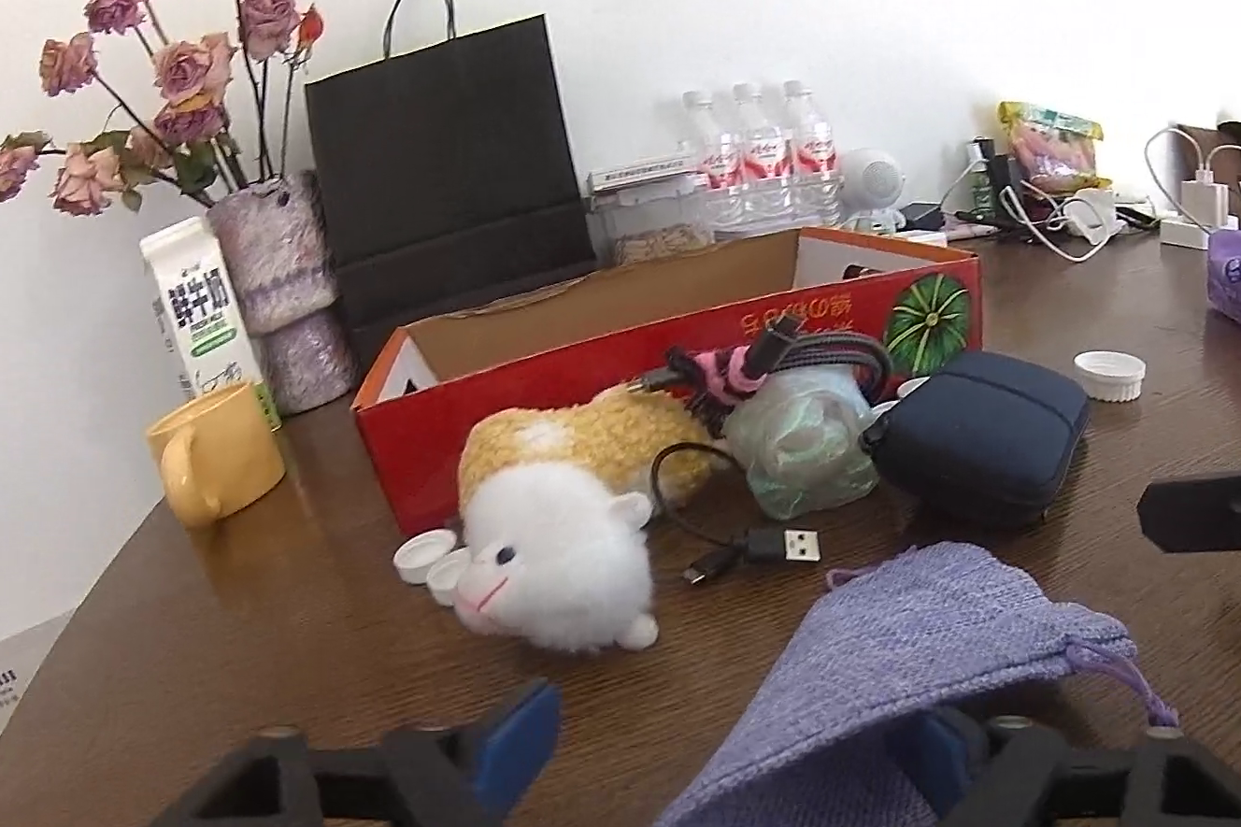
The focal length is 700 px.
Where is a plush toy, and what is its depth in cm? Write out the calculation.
Location: (558, 574)
Opposite edges: (472, 556), (647, 556)
Span in pixels = 647 - 472 = 175 px
Physical span ~ 5.4 cm
Depth = focal length * physical span / span in pixels = 700 * 5.4 / 175 = 21.6 cm
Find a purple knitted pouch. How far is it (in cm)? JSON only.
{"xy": [802, 793], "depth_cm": 13.8}
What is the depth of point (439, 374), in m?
0.486
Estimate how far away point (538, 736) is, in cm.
12.5
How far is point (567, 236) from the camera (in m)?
0.636
